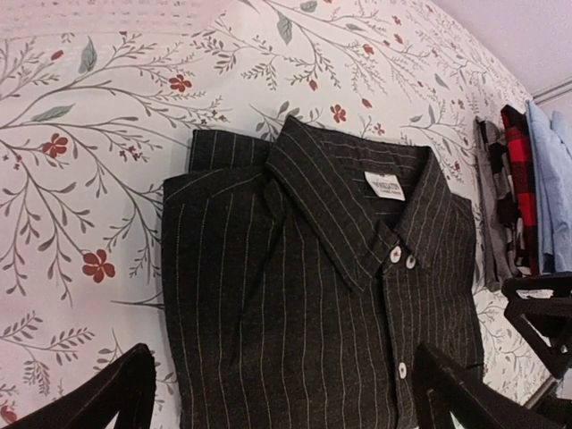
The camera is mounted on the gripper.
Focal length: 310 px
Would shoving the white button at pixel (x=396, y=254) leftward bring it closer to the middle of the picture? yes
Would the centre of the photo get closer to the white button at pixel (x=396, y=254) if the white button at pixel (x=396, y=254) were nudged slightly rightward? no
